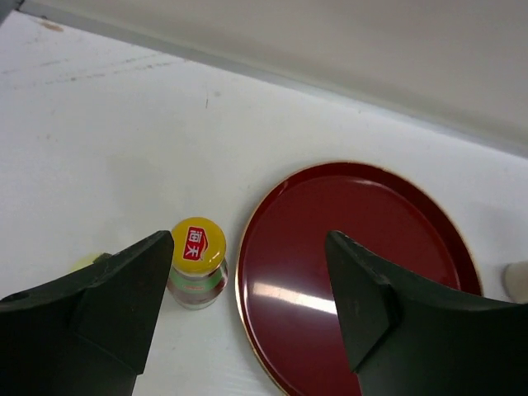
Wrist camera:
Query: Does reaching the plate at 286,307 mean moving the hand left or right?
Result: right
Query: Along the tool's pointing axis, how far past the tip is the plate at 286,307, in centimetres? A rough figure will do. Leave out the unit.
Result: 6
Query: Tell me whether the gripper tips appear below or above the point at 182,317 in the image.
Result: above
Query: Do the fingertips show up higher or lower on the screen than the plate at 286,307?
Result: higher
